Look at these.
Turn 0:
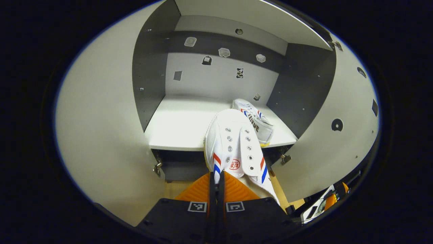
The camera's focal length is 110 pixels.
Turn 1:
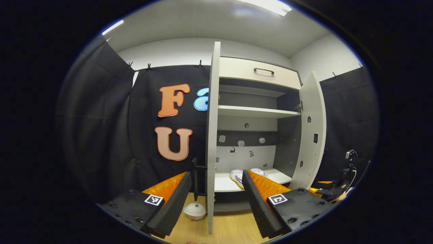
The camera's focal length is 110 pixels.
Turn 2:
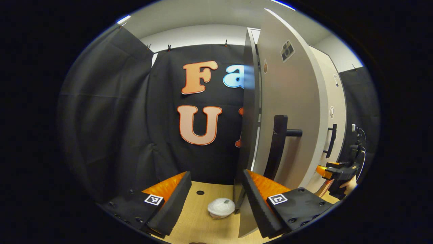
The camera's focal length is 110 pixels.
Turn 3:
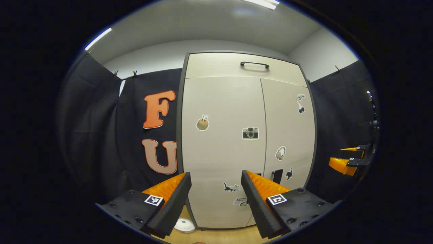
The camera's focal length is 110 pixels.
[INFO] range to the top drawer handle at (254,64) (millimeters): 368
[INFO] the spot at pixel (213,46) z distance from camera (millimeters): 1079
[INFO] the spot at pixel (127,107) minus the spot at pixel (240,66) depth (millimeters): 268
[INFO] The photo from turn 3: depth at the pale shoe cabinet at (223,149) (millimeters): 311
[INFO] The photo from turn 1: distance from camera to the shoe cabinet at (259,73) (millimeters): 473
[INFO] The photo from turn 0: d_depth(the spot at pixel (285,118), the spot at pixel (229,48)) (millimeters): 80
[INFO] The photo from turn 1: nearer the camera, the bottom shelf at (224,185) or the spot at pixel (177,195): spot at pixel (177,195)
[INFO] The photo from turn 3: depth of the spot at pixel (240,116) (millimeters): 324
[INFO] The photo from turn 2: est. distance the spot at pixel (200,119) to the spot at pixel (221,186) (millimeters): 593
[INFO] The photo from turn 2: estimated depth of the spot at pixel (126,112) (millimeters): 492
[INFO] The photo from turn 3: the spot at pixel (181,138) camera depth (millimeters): 312
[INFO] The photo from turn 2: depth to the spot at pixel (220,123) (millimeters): 707
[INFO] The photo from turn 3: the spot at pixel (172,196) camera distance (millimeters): 74
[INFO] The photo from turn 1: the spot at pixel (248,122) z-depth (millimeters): 742
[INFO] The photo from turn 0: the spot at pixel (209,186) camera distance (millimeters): 97
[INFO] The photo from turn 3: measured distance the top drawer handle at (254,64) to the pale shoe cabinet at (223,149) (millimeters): 395
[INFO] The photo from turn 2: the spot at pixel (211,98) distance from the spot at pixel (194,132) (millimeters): 274
